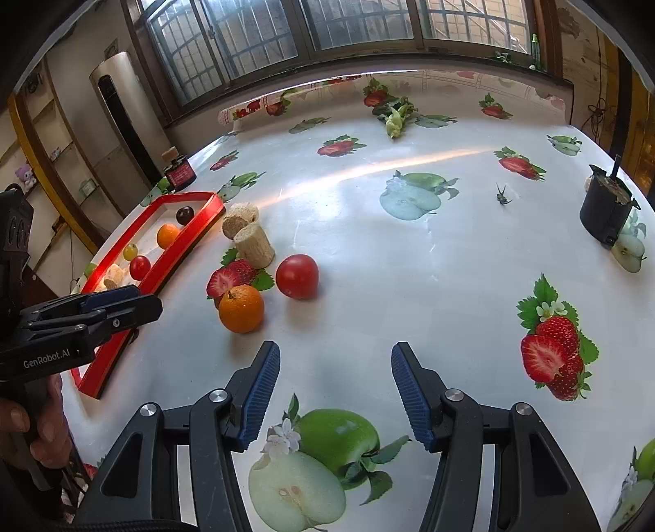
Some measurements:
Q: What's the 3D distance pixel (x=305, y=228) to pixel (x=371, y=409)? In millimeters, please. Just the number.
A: 173
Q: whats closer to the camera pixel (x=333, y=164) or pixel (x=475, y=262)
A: pixel (x=475, y=262)
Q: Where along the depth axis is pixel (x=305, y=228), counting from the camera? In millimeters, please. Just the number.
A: 239
